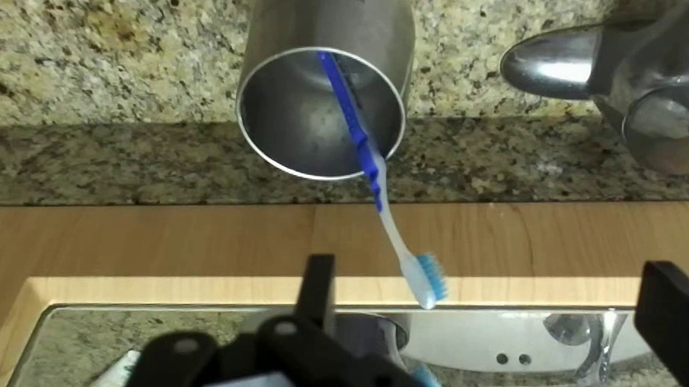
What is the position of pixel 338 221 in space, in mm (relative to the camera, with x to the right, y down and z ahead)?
(-3, 17, 341)

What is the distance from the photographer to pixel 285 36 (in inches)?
9.68

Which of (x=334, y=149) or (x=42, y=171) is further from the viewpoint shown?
(x=42, y=171)

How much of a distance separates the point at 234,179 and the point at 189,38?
96 millimetres

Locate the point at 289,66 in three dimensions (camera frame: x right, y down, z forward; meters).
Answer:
(-0.029, -0.068, 0.307)

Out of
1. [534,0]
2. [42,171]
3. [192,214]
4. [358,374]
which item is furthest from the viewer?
[42,171]

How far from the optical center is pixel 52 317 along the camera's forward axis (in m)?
0.35

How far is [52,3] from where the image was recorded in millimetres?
368

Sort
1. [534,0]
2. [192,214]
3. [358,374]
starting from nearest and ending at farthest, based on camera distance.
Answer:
[358,374] < [534,0] < [192,214]

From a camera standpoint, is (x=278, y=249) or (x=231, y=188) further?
(x=231, y=188)

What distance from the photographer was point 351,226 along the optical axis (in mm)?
336

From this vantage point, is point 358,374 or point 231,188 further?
point 231,188

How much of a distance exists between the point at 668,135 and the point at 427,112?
0.525 feet

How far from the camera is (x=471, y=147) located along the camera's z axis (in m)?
0.37

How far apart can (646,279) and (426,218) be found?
0.18 meters

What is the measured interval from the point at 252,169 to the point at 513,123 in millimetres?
182

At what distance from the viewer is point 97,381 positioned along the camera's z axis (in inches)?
30.13

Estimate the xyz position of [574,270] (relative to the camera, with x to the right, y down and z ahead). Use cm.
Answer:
(12.4, 4.2, 29.3)

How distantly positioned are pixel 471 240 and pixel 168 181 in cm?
20.7

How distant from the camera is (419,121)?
39.3 cm

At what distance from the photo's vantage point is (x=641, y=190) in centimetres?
32.8

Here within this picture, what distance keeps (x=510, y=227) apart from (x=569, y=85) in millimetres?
100

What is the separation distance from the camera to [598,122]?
0.37 meters
